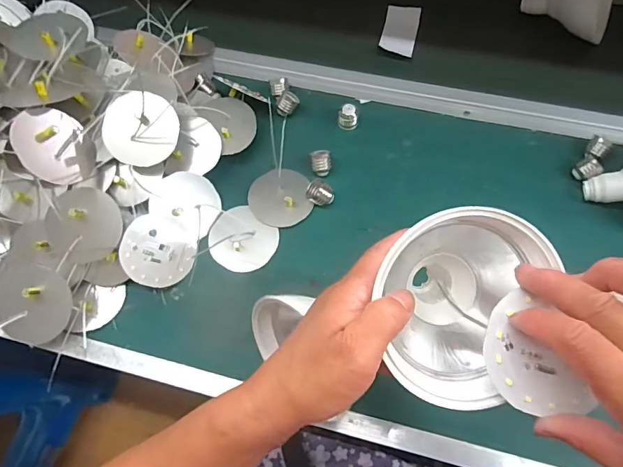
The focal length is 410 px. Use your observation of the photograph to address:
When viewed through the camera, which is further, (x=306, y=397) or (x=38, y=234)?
(x=38, y=234)

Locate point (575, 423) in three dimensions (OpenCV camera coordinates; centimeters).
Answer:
(13.7, 9.7, 21.4)

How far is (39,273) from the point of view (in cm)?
42.9

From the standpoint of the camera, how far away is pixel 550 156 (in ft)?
1.597

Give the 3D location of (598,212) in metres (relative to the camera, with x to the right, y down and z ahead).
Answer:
(0.329, -0.025, 0.460)

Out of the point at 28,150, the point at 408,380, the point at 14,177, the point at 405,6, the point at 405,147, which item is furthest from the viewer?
the point at 405,6

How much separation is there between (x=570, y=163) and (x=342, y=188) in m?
0.276

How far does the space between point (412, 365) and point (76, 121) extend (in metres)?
0.393

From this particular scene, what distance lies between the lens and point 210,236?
1.512 ft

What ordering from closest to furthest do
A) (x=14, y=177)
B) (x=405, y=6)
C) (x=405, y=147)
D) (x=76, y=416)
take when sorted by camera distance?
(x=14, y=177), (x=405, y=147), (x=405, y=6), (x=76, y=416)

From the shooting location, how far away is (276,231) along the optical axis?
463mm

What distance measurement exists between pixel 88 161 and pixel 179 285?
6.22 inches

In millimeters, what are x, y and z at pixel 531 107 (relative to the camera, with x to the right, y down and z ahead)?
(282, -163, 510)

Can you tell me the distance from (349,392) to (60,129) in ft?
1.215

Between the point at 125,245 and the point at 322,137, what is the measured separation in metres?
0.256

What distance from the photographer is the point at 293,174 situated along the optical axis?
487 millimetres

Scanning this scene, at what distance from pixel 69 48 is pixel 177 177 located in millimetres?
185

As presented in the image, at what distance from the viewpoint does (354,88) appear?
539mm

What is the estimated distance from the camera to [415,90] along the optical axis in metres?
0.535

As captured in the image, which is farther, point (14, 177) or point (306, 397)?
point (14, 177)

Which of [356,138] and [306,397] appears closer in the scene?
[306,397]

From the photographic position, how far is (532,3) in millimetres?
562

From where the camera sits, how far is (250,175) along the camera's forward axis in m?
0.487
